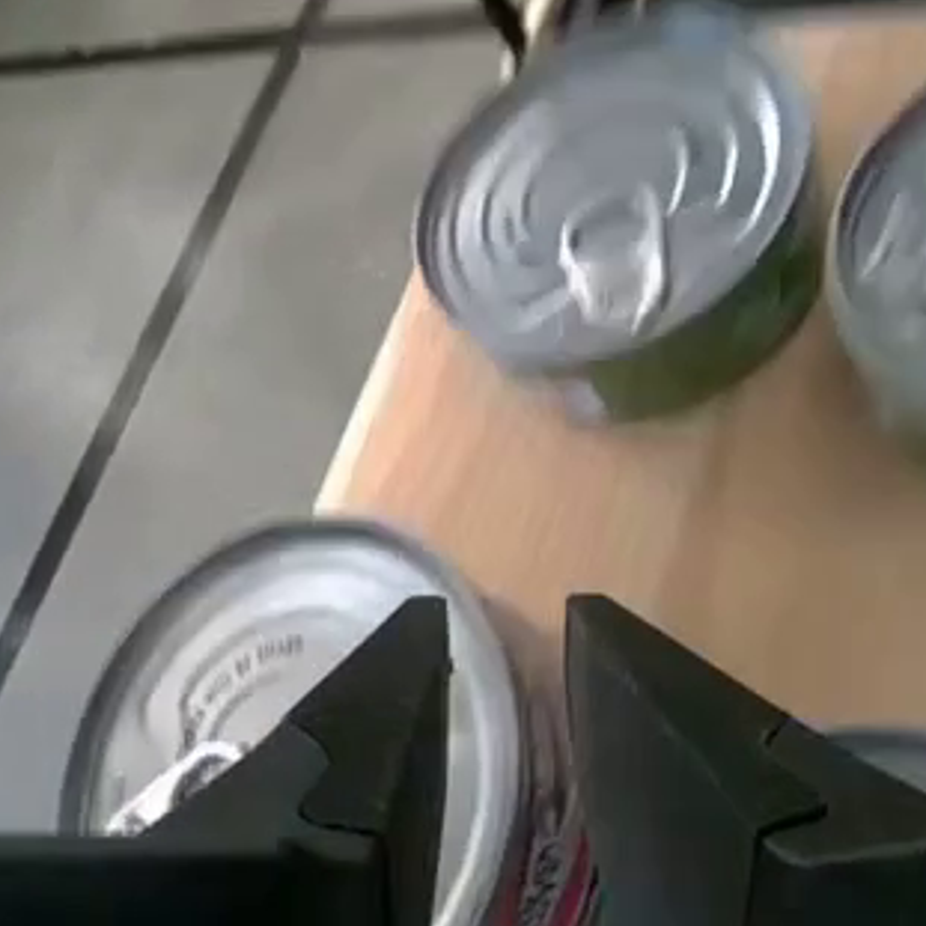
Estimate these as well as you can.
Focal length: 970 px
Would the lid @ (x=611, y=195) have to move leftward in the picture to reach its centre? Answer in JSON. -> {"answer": "yes"}
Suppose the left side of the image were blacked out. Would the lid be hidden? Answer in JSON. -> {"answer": "no"}
